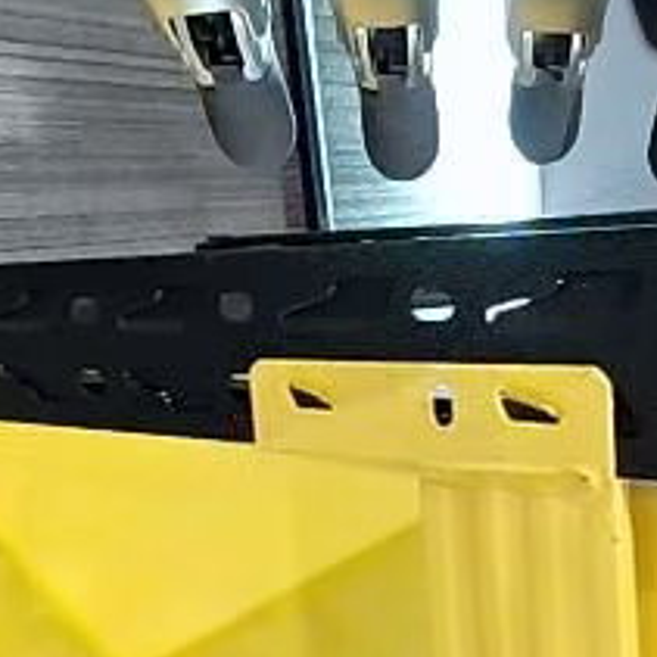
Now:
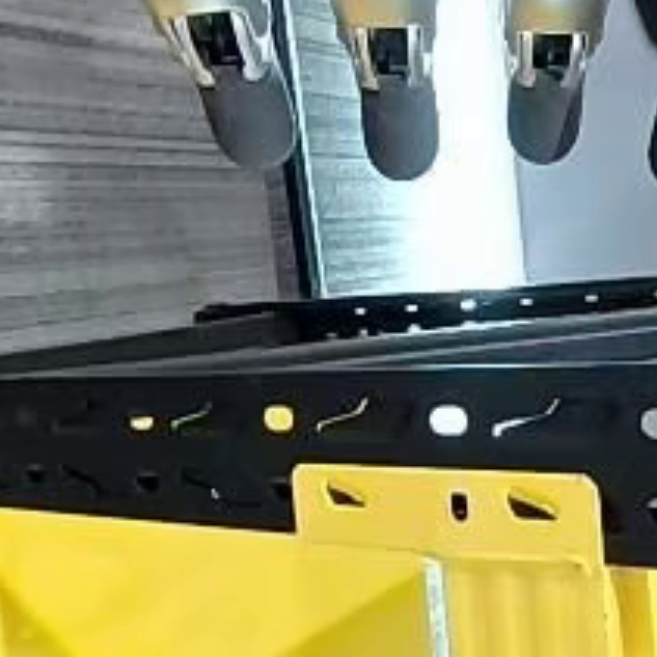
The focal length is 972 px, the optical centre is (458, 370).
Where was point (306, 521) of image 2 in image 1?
[265, 427]
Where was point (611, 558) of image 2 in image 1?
[625, 470]
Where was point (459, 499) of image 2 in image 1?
[442, 400]
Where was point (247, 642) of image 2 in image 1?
[238, 583]
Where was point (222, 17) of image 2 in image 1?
on the gripper
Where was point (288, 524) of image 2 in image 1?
[245, 432]
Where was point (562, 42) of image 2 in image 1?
on the gripper
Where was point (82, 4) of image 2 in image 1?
out of view
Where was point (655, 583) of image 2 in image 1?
out of view
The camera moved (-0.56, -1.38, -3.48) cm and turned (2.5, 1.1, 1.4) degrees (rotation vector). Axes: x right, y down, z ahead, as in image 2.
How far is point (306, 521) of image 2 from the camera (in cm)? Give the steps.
In image 1: (265, 427)
Lens distortion: small
With the camera's turn undone = (265, 427) rotated by (-2.5, -1.1, -1.4) degrees = (247, 475)
Parallax in x = 247 − 306 = -59 px
Pixels from centre = 247 − 458 = -211 px
Depth = (focal length × move right − pixels from centre × move ahead) ÷ parallax = (972 × (-0.56) − (-211) × (-3.48)) ÷ (-59) = (-544.32 − 734.28) ÷ (-59) = -1278.6 ÷ (-59) = 21.7 cm
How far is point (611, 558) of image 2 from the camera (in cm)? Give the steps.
In image 1: (625, 470)
Lens distortion: small
With the camera's turn undone = (625, 470) rotated by (-2.5, -1.1, -1.4) degrees = (610, 509)
Parallax in y = 509 − 558 = -49 px
Pixels from centre = 509 − 370 = 139 px
Depth = (focal length × move down − pixels from centre × move ahead) ÷ parallax = (972 × (-1.38) − 139 × (-3.48)) ÷ (-49) = (-1341.36 − (-483.72)) ÷ (-49) = -857.64 ÷ (-49) = 17.5 cm
